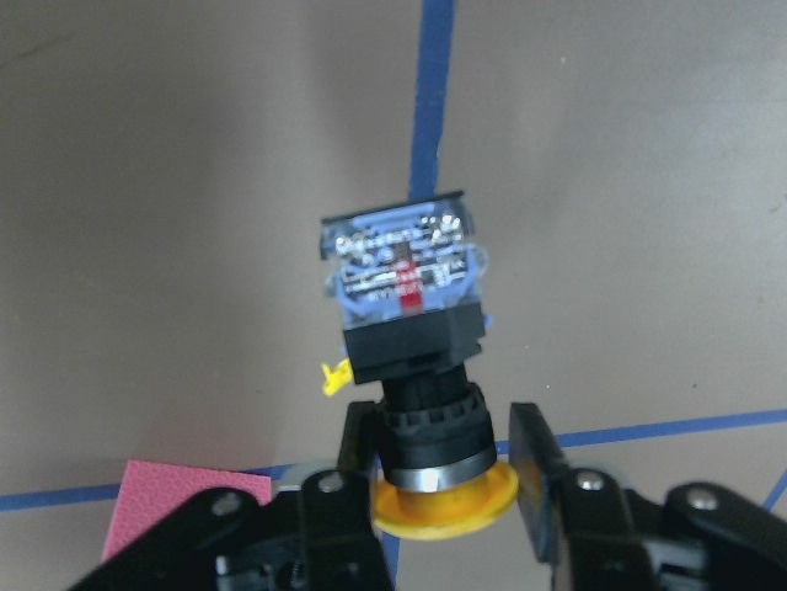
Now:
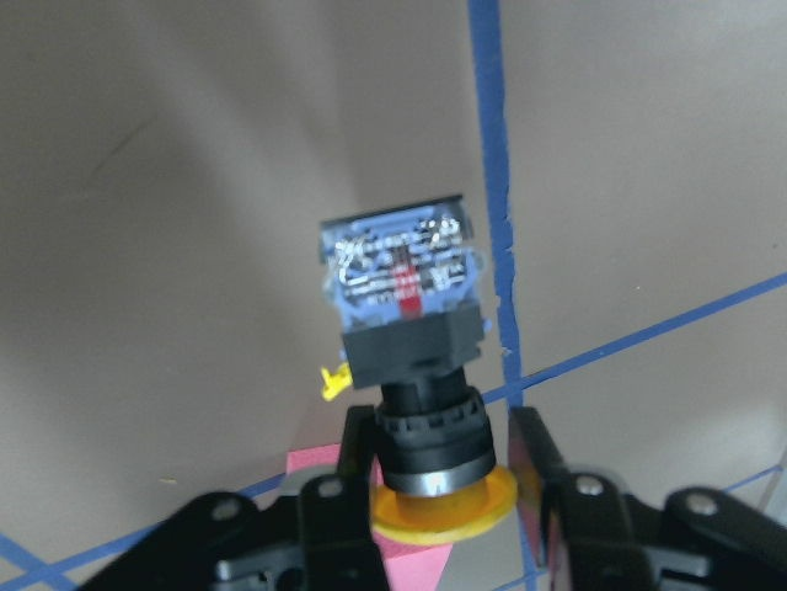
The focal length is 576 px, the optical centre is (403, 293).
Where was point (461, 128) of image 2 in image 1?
[390, 152]
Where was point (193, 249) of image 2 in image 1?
[78, 190]
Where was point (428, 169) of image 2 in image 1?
[348, 184]
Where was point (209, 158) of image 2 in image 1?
[118, 96]
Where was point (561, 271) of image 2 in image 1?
hidden
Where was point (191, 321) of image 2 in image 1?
[55, 271]
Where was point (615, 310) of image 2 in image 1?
hidden
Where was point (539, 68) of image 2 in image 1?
[479, 115]
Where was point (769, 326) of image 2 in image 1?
[681, 475]
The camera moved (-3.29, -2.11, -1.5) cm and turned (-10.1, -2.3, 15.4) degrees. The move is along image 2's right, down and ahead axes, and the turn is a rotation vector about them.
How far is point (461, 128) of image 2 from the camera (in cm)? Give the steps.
In image 1: (390, 152)
Lens distortion: small
Without the rotation = (390, 152) rotated by (10.1, 2.3, -15.4) degrees = (360, 46)
Shift in x = 360 − 461 = -101 px
Pixels from centre = 360 − 403 = -43 px
Depth = (focal length × move right − pixels from centre × move ahead) ÷ shift = (576 × (-3.29) − (-43) × (-1.5)) ÷ (-101) = (-1895.04 − 64.5) ÷ (-101) = -1959.54 ÷ (-101) = 19.4 cm
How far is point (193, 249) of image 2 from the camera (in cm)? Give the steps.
In image 1: (78, 190)
Lens distortion: small
Without the rotation = (78, 190) rotated by (10.1, 2.3, -15.4) degrees = (68, 176)
Shift in x = 68 − 193 = -125 px
Pixels from centre = 68 − 403 = -335 px
Depth = (focal length × move right − pixels from centre × move ahead) ÷ shift = (576 × (-3.29) − (-335) × (-1.5)) ÷ (-125) = (-1895.04 − 502.5) ÷ (-125) = -2397.54 ÷ (-125) = 19.2 cm
